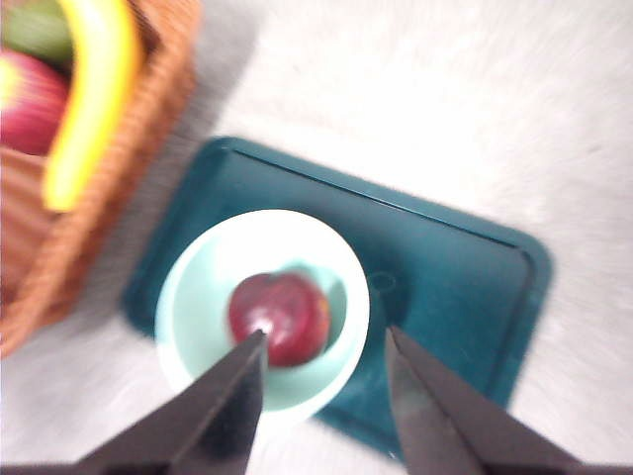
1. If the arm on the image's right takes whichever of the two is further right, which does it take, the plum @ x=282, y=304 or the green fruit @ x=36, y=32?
the plum
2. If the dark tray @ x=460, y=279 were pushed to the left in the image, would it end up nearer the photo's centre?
yes
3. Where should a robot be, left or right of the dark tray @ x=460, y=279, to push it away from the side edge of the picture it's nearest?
right
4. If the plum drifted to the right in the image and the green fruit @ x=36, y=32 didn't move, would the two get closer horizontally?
no
